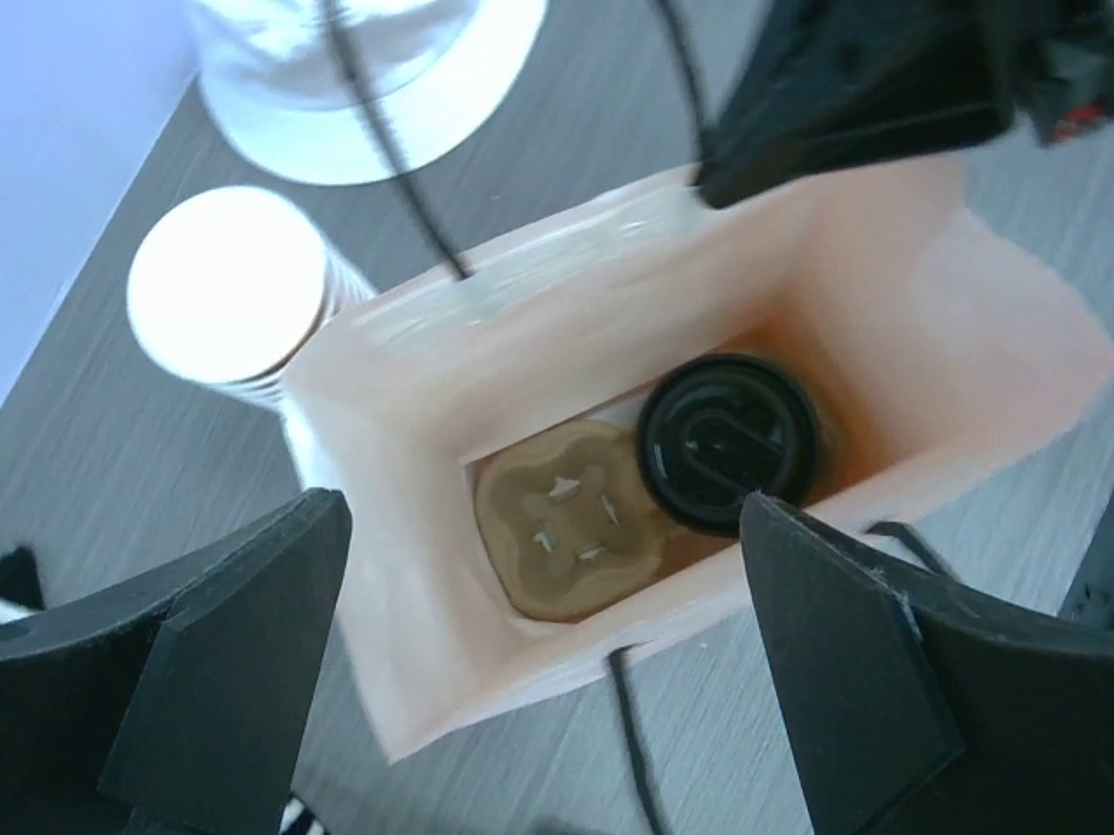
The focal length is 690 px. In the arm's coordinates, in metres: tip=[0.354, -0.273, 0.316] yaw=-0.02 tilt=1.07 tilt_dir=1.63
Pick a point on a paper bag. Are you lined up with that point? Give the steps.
Paper bag: pixel (500, 373)
Spot straight below the gripper: (606, 532)
Error right in the image ≈ -0.039 m
Error up in the image ≈ 0.065 m
Image right, in the arm's axes = (cos(yaw), sin(yaw)) = (cos(-0.02), sin(-0.02)) = (1.000, -0.020)
Image up, in the arm's axes = (-sin(yaw), cos(yaw)) = (0.020, 1.000)
Move = error right × image right + error up × image up = -0.039 × (1.000, -0.020) + 0.065 × (0.020, 1.000) = (-0.038, 0.066) m
New position = tip + move = (0.354, -0.273) + (-0.038, 0.066) = (0.316, -0.207) m
Distance to move = √((-0.038)² + 0.066²) = 0.076 m
Lined up (within 0.02 m)? 0.076 ≥ 0.02, so no
